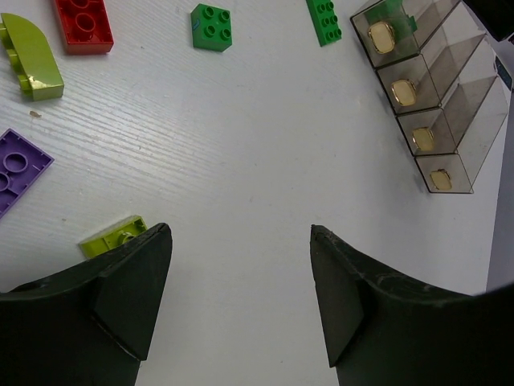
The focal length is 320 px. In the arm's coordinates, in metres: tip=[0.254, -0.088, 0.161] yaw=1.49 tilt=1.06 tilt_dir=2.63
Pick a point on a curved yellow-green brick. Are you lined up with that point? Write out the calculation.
Curved yellow-green brick: pixel (26, 44)
Where the gripper would land if it went straight down: (142, 219)
Offset right in the image ≈ -0.085 m
Offset up in the image ≈ 0.113 m
Image right, in the arm's axes = (cos(yaw), sin(yaw)) = (cos(1.49), sin(1.49)) = (0.081, 0.997)
Image up, in the arm's axes = (-sin(yaw), cos(yaw)) = (-0.997, 0.081)
Move = offset right × image right + offset up × image up = -0.085 × (0.081, 0.997) + 0.113 × (-0.997, 0.081) = (-0.120, -0.076) m
New position = tip + move = (0.254, -0.088) + (-0.120, -0.076) = (0.134, -0.164) m
Distance to move = √((-0.120)² + (-0.076)²) = 0.142 m
Lined up (within 0.02 m)? 0.142 ≥ 0.02, so no
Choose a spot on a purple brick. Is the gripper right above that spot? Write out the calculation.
Purple brick: pixel (24, 162)
Where the gripper would land if it went straight down: (142, 219)
Offset right in the image ≈ -0.085 m
Offset up in the image ≈ 0.040 m
Image right, in the arm's axes = (cos(yaw), sin(yaw)) = (cos(1.49), sin(1.49)) = (0.081, 0.997)
Image up, in the arm's axes = (-sin(yaw), cos(yaw)) = (-0.997, 0.081)
Move = offset right × image right + offset up × image up = -0.085 × (0.081, 0.997) + 0.040 × (-0.997, 0.081) = (-0.047, -0.082) m
New position = tip + move = (0.254, -0.088) + (-0.047, -0.082) = (0.207, -0.170) m
Distance to move = √((-0.047)² + (-0.082)²) = 0.095 m
Lined up (within 0.02 m)? 0.095 ≥ 0.02, so no
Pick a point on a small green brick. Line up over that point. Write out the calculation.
Small green brick: pixel (211, 24)
Where the gripper would land if it went straight down: (142, 219)
Offset right in the image ≈ 0.049 m
Offset up in the image ≈ 0.173 m
Image right, in the arm's axes = (cos(yaw), sin(yaw)) = (cos(1.49), sin(1.49)) = (0.081, 0.997)
Image up, in the arm's axes = (-sin(yaw), cos(yaw)) = (-0.997, 0.081)
Move = offset right × image right + offset up × image up = 0.049 × (0.081, 0.997) + 0.173 × (-0.997, 0.081) = (-0.169, 0.063) m
New position = tip + move = (0.254, -0.088) + (-0.169, 0.063) = (0.085, -0.025) m
Distance to move = √((-0.169)² + 0.063²) = 0.180 m
Lined up before the move (within 0.02 m)? 0.180 ≥ 0.02, so no
